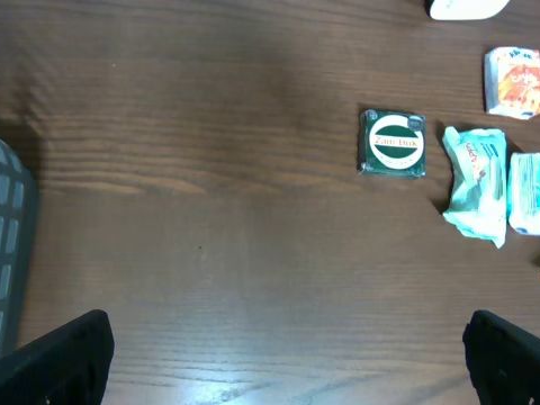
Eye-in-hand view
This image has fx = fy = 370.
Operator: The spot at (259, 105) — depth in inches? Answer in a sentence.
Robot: From where the picture was taken, the spot at (259, 105) is about 15.1 inches away.
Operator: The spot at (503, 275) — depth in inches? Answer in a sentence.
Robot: From where the picture was taken, the spot at (503, 275) is about 14.6 inches away.
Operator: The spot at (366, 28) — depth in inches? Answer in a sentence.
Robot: From where the picture was taken, the spot at (366, 28) is about 16.0 inches away.
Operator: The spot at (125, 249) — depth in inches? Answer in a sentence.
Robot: From where the picture was taken, the spot at (125, 249) is about 13.9 inches away.
